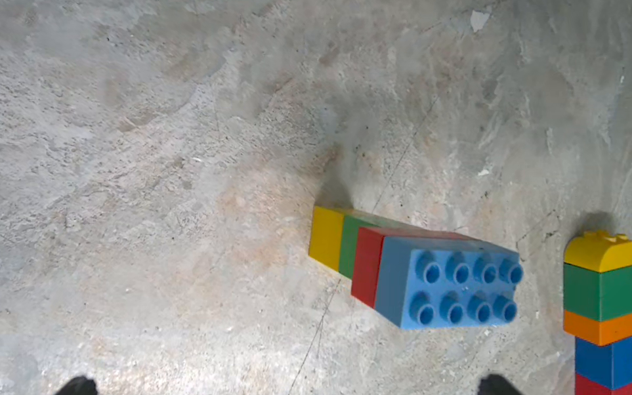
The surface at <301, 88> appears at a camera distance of 28.2 centimetres.
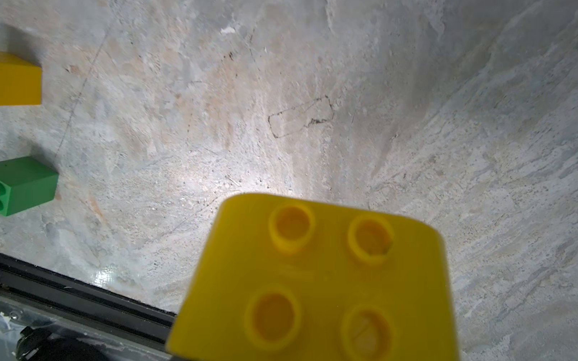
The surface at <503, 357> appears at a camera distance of 24.1 centimetres.
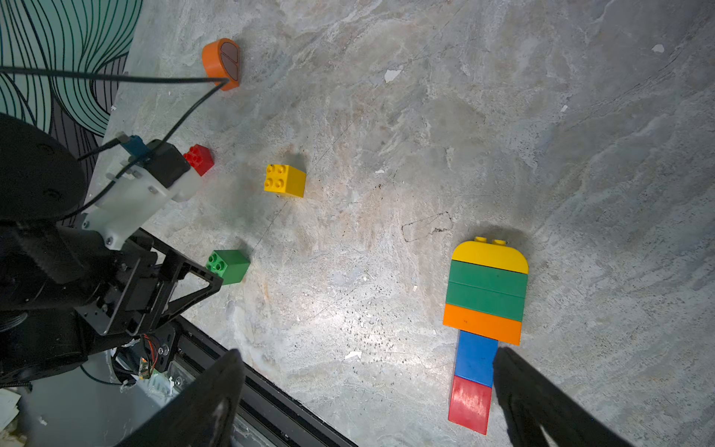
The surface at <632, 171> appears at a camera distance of 22.7 centimetres.
